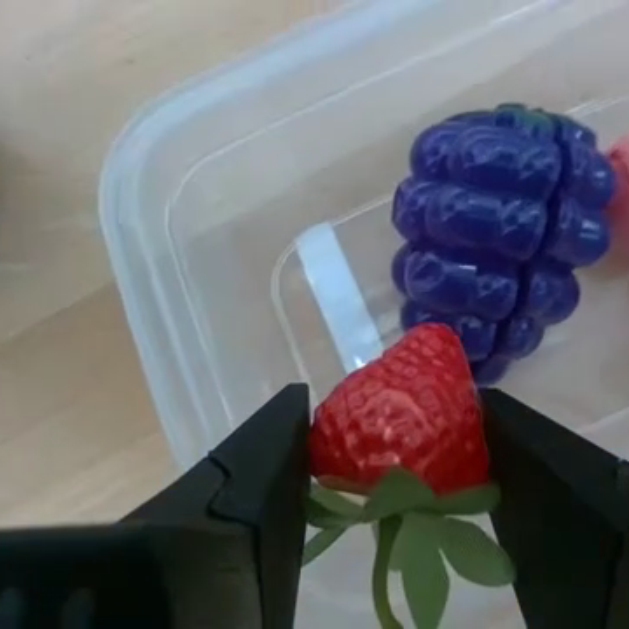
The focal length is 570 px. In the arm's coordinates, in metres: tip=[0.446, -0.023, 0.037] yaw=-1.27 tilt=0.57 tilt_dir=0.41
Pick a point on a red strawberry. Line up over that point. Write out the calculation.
Red strawberry: pixel (399, 416)
Going straight down, the gripper lands at: (404, 418)
Gap right in the picture ≈ -0.001 m
Gap up in the picture ≈ -0.001 m
Picture right, in the arm's axes = (cos(yaw), sin(yaw)) = (cos(-1.27), sin(-1.27)) = (0.296, -0.955)
Picture up, in the arm's axes = (-sin(yaw), cos(yaw)) = (0.955, 0.296)
Move = gap right * picture right + gap up * picture up = -0.001 * (0.296, -0.955) + (-0.001) * (0.955, 0.296) = (-0.001, 0.001) m
Target = tip + move = (0.446, -0.023) + (-0.001, 0.001) = (0.445, -0.022) m
Distance to move = sqrt((-0.001)^2 + 0.001^2) = 0.001 m
Lined up before moving (within 0.02 m)? 0.001 < 0.02, so yes
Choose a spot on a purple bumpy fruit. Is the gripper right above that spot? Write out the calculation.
Purple bumpy fruit: pixel (498, 221)
Going straight down, the gripper lands at: (404, 418)
Gap right in the picture ≈ 0.019 m
Gap up in the picture ≈ 0.039 m
Picture right, in the arm's axes = (cos(yaw), sin(yaw)) = (cos(-1.27), sin(-1.27)) = (0.296, -0.955)
Picture up, in the arm's axes = (-sin(yaw), cos(yaw)) = (0.955, 0.296)
Move = gap right * picture right + gap up * picture up = 0.019 * (0.296, -0.955) + 0.039 * (0.955, 0.296) = (0.043, -0.007) m
Target = tip + move = (0.446, -0.023) + (0.043, -0.007) = (0.489, -0.030) m
Distance to move = sqrt(0.043^2 + (-0.007)^2) = 0.044 m
Lined up (within 0.02 m)? 0.044 >= 0.02, so no
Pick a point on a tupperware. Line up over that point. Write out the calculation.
Tupperware: pixel (166, 341)
Going straight down, the gripper lands at: (404, 418)
Gap right in the picture ≈ -0.067 m
Gap up in the picture ≈ 0.024 m
Picture right, in the arm's axes = (cos(yaw), sin(yaw)) = (cos(-1.27), sin(-1.27)) = (0.296, -0.955)
Picture up, in the arm's axes = (-sin(yaw), cos(yaw)) = (0.955, 0.296)
Move = gap right * picture right + gap up * picture up = -0.067 * (0.296, -0.955) + 0.024 * (0.955, 0.296) = (0.003, 0.071) m
Target = tip + move = (0.446, -0.023) + (0.003, 0.071) = (0.449, 0.048) m
Distance to move = sqrt(0.003^2 + 0.071^2) = 0.071 m
Lined up before moving (within 0.02 m)? 0.071 >= 0.02, so no
